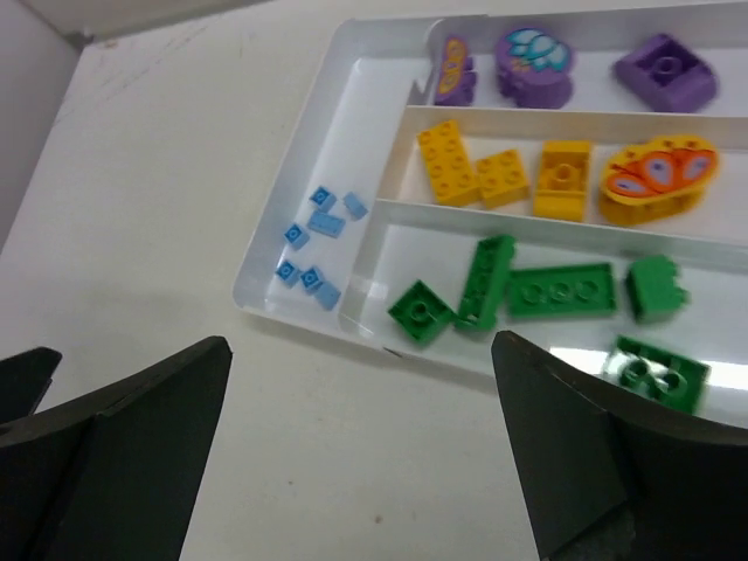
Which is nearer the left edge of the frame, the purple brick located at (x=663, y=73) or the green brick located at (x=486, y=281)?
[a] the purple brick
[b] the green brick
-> b
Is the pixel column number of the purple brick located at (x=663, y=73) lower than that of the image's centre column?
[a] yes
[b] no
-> b
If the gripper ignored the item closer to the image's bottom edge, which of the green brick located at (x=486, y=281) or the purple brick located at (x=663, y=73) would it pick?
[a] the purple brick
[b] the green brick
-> a
